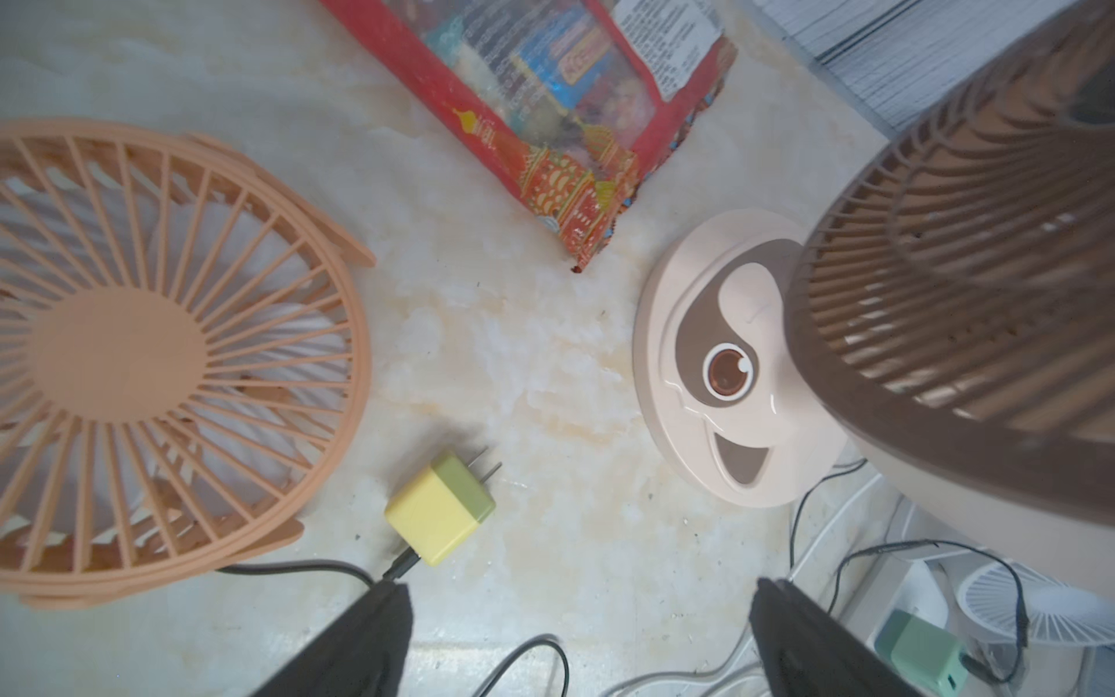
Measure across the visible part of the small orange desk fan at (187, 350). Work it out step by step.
Real size ≈ 15.1 cm
Edge pixels: (187, 137), (187, 575)
Size in the image = 575 − 137 = 438 px
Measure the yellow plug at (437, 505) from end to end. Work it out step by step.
Real size ≈ 4.0 cm
Edge pixels: (412, 477), (467, 537)
Size in the image = √((467 − 412)² + (537 − 477)²) = 81 px
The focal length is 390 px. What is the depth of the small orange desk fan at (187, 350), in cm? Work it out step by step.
Depth = focal length × real size ÷ size in the image = 390 × 15.1 ÷ 438 = 13.4 cm
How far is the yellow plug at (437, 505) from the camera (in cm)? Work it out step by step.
Depth = focal length × real size ÷ size in the image = 390 × 4.0 ÷ 81 = 19.3 cm
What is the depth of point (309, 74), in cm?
20.5
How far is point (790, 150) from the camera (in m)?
0.338
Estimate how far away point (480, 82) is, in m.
0.211
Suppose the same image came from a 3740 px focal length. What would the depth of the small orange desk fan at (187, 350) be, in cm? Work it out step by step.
Depth = focal length × real size ÷ size in the image = 3740 × 15.1 ÷ 438 = 128.9 cm
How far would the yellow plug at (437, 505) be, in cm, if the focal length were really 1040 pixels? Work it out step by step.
Depth = focal length × real size ÷ size in the image = 1040 × 4.0 ÷ 81 = 51.4 cm
